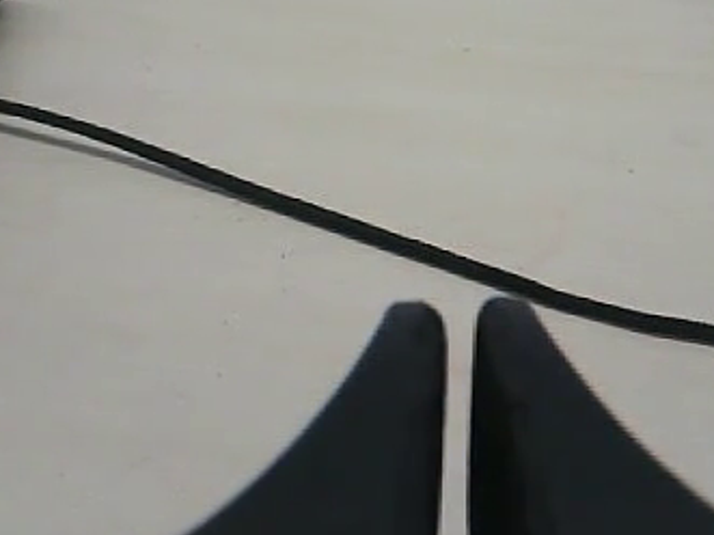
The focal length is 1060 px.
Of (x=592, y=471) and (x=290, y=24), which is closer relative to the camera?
(x=592, y=471)

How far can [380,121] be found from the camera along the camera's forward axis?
1.663 feet

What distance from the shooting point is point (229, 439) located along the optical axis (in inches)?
14.19

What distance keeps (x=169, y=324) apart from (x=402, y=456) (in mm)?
321

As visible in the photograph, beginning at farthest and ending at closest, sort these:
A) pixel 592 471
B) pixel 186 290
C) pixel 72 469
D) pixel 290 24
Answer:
1. pixel 290 24
2. pixel 186 290
3. pixel 72 469
4. pixel 592 471

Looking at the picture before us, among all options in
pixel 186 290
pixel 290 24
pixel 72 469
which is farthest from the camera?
pixel 290 24

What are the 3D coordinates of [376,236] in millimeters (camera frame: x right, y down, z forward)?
(8, -13, 441)

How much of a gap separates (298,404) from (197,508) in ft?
0.17

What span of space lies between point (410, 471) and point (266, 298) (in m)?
0.33

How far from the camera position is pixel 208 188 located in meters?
0.46

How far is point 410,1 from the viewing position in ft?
1.99

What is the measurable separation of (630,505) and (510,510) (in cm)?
1.2

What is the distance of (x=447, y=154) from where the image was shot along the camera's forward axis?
1.609ft

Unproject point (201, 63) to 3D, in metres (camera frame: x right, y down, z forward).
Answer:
(-0.079, -0.103, 0.536)

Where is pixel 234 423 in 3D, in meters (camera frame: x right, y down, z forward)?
(-0.040, 0.051, 0.365)

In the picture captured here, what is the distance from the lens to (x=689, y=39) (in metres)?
0.59

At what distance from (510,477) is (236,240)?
0.35 m

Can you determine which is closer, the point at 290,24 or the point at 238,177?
the point at 238,177

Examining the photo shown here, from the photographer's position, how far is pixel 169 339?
15.42 inches

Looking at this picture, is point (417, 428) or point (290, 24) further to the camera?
point (290, 24)

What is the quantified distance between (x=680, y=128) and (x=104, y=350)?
299 millimetres

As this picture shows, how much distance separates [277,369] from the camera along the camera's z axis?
0.38m

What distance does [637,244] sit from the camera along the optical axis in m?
0.45
